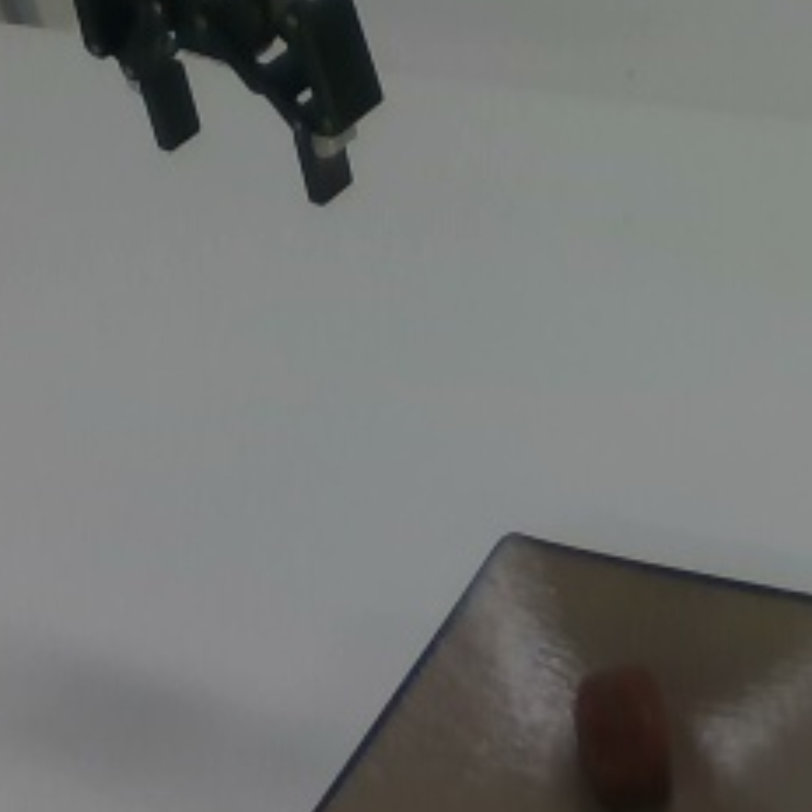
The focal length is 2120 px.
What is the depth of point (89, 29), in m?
0.924
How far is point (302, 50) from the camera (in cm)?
83.9
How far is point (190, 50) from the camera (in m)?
0.889
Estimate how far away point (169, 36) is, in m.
0.892
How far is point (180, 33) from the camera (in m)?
0.885
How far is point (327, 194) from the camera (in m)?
0.897
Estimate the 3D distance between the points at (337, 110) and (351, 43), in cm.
2.7
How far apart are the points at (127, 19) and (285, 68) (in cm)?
10.8
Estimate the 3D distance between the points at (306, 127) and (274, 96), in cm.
1.8
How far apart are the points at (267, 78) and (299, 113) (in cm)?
1.9
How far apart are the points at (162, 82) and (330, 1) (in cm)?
12.8
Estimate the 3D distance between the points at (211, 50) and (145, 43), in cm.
3.5
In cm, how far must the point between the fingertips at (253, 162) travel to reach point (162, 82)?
5.4
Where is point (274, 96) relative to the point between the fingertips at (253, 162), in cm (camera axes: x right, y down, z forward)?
1.7, -2.6, -6.0
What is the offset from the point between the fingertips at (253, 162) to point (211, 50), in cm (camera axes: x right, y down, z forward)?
-1.0, -4.5, -4.9
